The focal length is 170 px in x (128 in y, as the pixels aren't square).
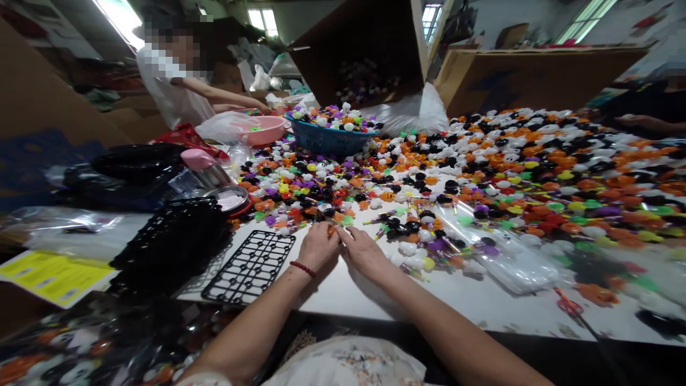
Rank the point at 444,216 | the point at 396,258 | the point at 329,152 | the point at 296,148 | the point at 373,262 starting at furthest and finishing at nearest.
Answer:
the point at 296,148, the point at 329,152, the point at 444,216, the point at 396,258, the point at 373,262

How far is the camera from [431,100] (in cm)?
80.1

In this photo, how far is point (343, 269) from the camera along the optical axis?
39.5 cm

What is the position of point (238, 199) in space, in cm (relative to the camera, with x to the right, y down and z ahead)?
(-32.2, 2.5, 55.1)

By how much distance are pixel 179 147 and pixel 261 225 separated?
432 millimetres

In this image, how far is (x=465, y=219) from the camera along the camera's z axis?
0.489 metres

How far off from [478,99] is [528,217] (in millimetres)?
878

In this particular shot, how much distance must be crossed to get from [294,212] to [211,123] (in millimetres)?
704

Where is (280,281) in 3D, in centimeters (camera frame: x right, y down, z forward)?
(-10.5, 21.2, 31.0)

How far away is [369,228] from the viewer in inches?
19.39

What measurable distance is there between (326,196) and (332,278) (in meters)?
0.272

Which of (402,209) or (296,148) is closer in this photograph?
(402,209)

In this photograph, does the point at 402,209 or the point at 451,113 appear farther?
the point at 451,113

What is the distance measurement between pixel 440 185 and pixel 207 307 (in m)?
1.017

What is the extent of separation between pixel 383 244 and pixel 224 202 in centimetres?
50.7

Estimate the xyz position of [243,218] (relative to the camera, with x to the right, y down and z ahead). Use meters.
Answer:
(-0.278, 0.097, 0.500)

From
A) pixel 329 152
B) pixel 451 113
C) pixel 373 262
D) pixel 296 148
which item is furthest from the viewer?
pixel 451 113

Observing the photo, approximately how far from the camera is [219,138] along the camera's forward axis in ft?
2.529

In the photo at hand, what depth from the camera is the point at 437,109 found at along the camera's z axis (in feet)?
2.614

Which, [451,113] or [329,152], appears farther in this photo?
[451,113]

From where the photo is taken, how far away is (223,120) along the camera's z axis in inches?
29.53

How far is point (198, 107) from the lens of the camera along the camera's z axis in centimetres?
103.1

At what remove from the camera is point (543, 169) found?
20.91 inches
